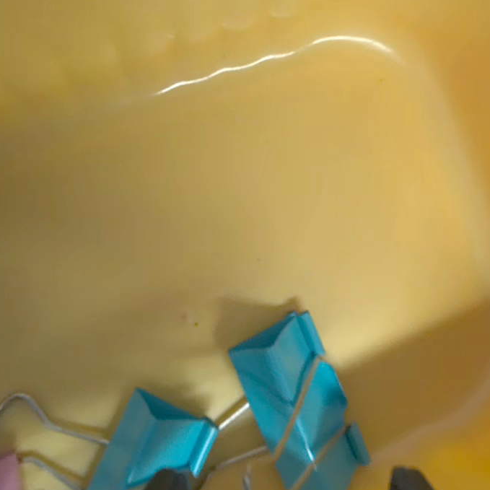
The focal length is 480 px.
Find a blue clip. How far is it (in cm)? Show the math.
Pixel: (274, 359)
Edge pixels: (263, 436), (346, 398)
Size in pixels = √((346 − 263)² + (436 − 398)²) = 91 px
True size ≈ 2.8 cm
Depth = focal length × true size ÷ size in pixels = 480 × 2.8 ÷ 91 = 14.8 cm
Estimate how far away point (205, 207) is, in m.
0.16
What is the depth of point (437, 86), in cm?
17.4
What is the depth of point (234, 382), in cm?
15.5
